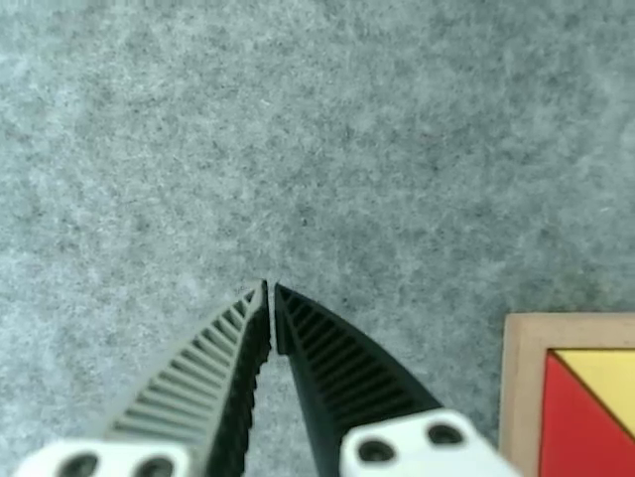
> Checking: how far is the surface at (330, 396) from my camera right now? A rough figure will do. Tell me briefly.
Approximately 87 millimetres.
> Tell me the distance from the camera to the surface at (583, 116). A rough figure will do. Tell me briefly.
The camera is 149 millimetres from the surface at (583, 116).
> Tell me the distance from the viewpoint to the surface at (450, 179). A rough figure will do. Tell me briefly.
Somewhere near 150 millimetres.
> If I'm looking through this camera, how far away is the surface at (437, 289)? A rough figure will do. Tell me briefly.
Its depth is about 152 millimetres.
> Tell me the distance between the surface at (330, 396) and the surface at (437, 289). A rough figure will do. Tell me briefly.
roughly 77 millimetres
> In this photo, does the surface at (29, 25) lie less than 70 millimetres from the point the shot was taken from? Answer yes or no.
No.
